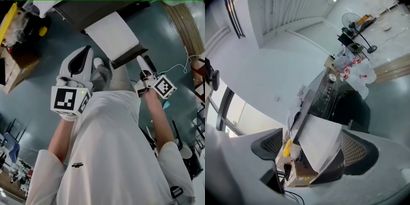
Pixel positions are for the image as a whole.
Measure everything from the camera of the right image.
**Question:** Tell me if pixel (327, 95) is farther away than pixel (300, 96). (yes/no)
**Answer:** No

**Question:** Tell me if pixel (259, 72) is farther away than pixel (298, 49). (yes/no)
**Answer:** No

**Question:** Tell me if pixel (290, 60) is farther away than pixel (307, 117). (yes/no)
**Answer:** Yes

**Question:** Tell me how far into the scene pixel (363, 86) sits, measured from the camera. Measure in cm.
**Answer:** 74.4 centimetres

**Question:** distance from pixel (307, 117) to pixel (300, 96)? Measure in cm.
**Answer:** 32.5 centimetres

